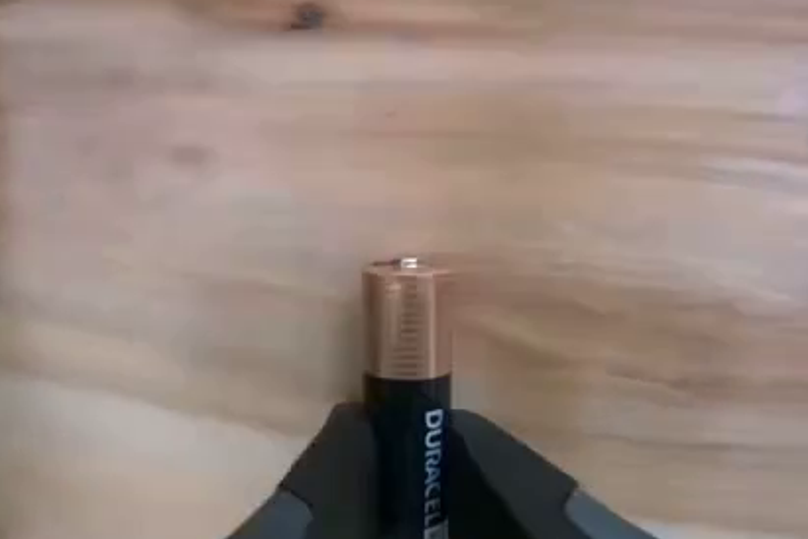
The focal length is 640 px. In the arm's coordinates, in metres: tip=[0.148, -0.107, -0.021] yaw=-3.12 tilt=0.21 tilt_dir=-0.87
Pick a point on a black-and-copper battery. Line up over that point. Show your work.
Black-and-copper battery: at (405, 412)
Going straight down, the gripper lands at: (417, 440)
Offset right in the image ~ -0.001 m
Offset up in the image ~ 0.009 m
Image right, in the arm's axes = (cos(yaw), sin(yaw)) = (cos(-3.12), sin(-3.12)) = (-1.000, -0.022)
Image up, in the arm's axes = (-sin(yaw), cos(yaw)) = (0.022, -1.000)
Move = offset right * image right + offset up * image up = -0.001 * (-1.000, -0.022) + 0.009 * (0.022, -1.000) = (0.001, -0.009) m
Goal = tip + move = (0.148, -0.107) + (0.001, -0.009) = (0.149, -0.116) m
Length of the move = sqrt(0.001**2 + (-0.009)**2) = 0.009 m
Lined up before moving (within 0.02 m)? 0.009 < 0.02, so yes
